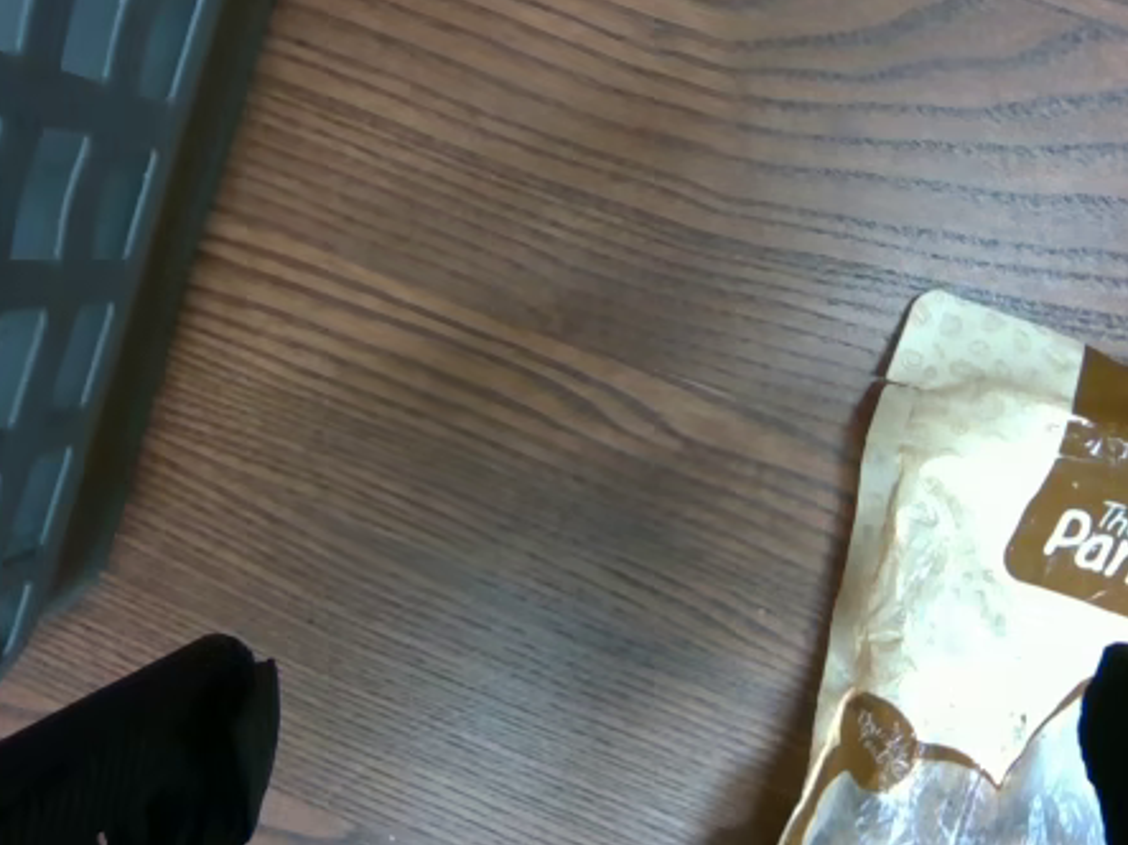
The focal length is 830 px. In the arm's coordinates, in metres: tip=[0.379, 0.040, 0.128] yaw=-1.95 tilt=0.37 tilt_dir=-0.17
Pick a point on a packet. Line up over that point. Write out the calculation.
Packet: at (1098, 507)
Going straight down, the gripper lands at: (695, 467)
Error right in the image ~ 0.102 m
Error up in the image ~ -0.004 m
Image right, in the arm's axes = (cos(yaw), sin(yaw)) = (cos(-1.95), sin(-1.95)) = (-0.370, -0.929)
Image up, in the arm's axes = (-sin(yaw), cos(yaw)) = (0.929, -0.370)
Move = error right * image right + error up * image up = 0.102 * (-0.370, -0.929) + (-0.004) * (0.929, -0.370) = (-0.041, -0.093) m
New position = tip + move = (0.379, 0.040) + (-0.041, -0.093) = (0.338, -0.053) m
Length of the move = sqrt((-0.041)**2 + (-0.093)**2) = 0.102 m
Lined up already (within 0.02 m)? 0.102 >= 0.02, so no
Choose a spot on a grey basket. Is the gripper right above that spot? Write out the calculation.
Grey basket: at (29, 52)
Going straight down, the gripper lands at: (695, 467)
Error right in the image ~ -0.113 m
Error up in the image ~ 0.087 m
Image right, in the arm's axes = (cos(yaw), sin(yaw)) = (cos(-1.95), sin(-1.95)) = (-0.370, -0.929)
Image up, in the arm's axes = (-sin(yaw), cos(yaw)) = (0.929, -0.370)
Move = error right * image right + error up * image up = -0.113 * (-0.370, -0.929) + 0.087 * (0.929, -0.370) = (0.123, 0.073) m
New position = tip + move = (0.379, 0.040) + (0.123, 0.073) = (0.502, 0.113) m
Length of the move = sqrt(0.123**2 + 0.073**2) = 0.143 m
Lined up (within 0.02 m)? 0.143 >= 0.02, so no
